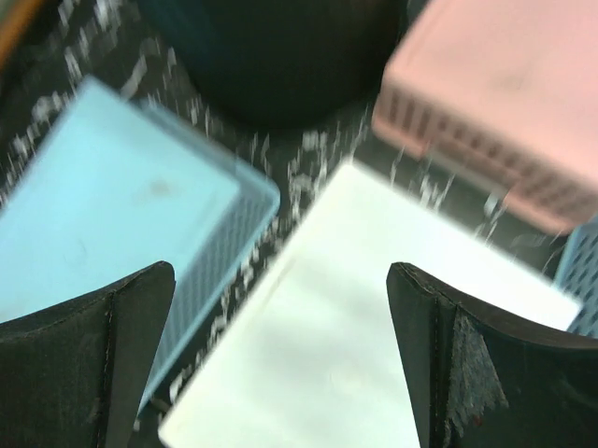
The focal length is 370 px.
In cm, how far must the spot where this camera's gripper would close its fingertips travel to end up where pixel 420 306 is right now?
5.8

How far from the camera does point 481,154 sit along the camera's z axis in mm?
298

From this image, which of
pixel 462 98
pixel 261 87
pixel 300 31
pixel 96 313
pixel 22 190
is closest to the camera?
pixel 96 313

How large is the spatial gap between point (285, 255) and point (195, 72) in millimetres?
167

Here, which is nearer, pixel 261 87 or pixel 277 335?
pixel 277 335

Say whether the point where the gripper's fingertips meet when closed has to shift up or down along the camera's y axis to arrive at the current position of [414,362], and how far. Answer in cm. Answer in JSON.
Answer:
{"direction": "down", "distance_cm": 2.7}

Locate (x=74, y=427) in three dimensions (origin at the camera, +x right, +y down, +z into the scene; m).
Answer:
(-0.050, 0.044, 0.080)

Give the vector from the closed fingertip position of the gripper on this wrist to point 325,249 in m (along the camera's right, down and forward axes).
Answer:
(0.027, 0.000, 0.126)

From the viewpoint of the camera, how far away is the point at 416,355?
116mm

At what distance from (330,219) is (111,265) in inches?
7.47

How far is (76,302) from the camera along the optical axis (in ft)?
0.31

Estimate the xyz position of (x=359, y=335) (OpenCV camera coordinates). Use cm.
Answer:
(4.3, 7.8, 26.4)

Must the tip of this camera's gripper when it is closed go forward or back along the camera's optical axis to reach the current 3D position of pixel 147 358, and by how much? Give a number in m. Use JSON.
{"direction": "back", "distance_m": 0.030}

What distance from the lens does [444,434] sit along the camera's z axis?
0.314ft

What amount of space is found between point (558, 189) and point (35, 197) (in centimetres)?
44.3

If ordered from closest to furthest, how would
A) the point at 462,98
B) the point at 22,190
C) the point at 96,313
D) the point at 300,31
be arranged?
1. the point at 96,313
2. the point at 300,31
3. the point at 462,98
4. the point at 22,190

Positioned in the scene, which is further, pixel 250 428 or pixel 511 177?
pixel 511 177

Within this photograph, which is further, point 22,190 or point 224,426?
point 22,190

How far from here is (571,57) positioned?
0.25 meters

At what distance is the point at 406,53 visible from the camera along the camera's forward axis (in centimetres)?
27.7

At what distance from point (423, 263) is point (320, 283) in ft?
0.25

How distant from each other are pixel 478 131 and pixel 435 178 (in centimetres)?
7.5

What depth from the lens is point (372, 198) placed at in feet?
0.89

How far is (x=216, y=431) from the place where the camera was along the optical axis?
0.909ft

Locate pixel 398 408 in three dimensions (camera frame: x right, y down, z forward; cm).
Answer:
(6.8, 12.5, 25.3)

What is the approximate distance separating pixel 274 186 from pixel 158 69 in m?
0.20

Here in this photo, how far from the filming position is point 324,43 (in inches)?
10.45
